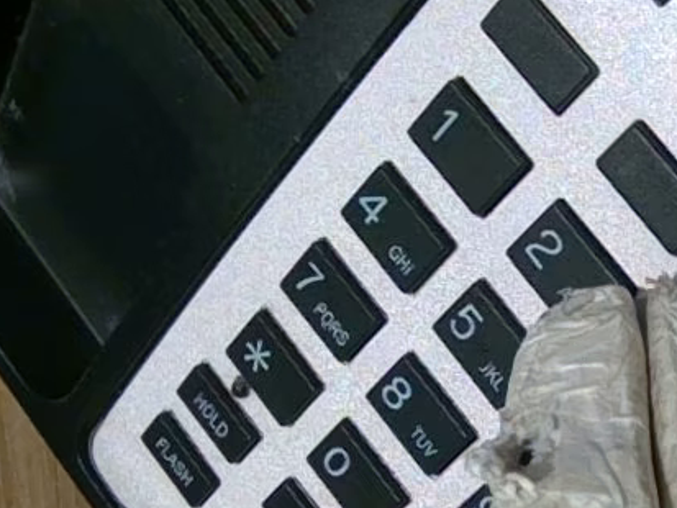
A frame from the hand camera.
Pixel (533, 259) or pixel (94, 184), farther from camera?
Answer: pixel (94, 184)
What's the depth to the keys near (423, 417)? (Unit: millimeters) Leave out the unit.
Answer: 137
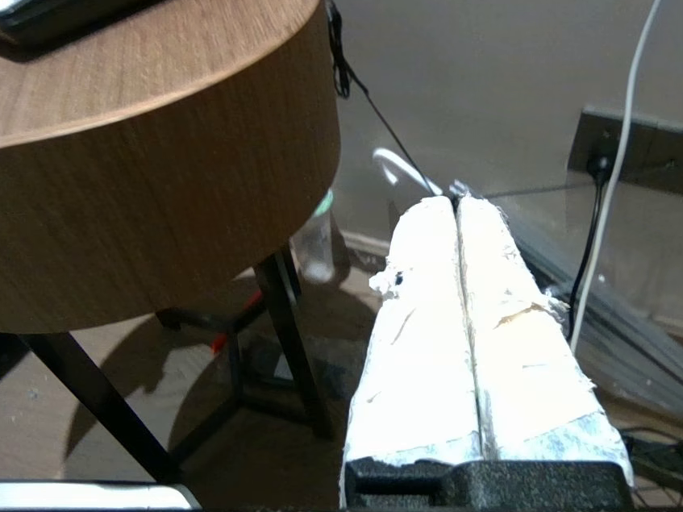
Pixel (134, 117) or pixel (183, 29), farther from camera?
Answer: pixel (183, 29)
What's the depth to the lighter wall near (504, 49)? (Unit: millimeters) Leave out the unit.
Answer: 567
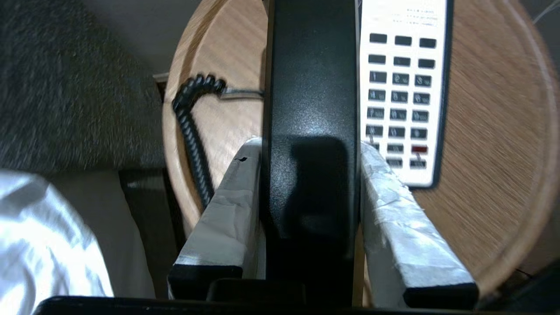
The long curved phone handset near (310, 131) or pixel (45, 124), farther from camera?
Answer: pixel (45, 124)
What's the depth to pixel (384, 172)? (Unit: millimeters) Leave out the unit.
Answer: 92
